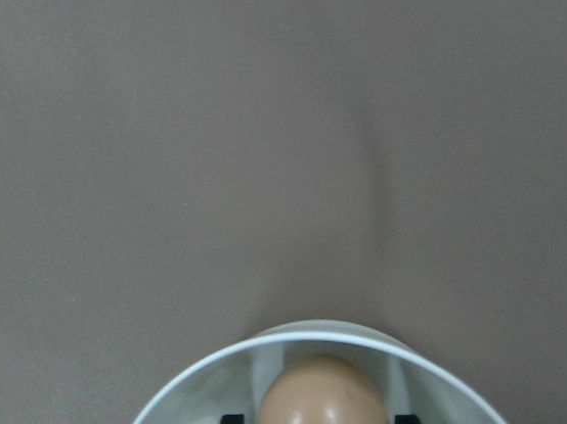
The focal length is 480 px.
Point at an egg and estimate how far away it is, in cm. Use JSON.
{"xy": [323, 393], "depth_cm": 14.5}
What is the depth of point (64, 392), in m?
0.180
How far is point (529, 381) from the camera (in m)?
0.159
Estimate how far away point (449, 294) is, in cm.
16.2
